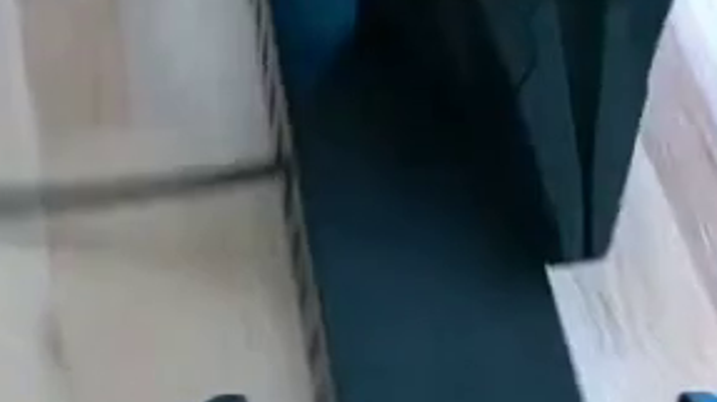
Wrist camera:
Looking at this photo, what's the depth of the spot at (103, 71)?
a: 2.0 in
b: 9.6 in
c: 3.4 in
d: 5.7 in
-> b
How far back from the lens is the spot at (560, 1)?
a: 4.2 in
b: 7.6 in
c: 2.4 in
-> b
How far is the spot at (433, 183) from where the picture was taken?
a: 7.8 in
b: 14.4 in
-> a
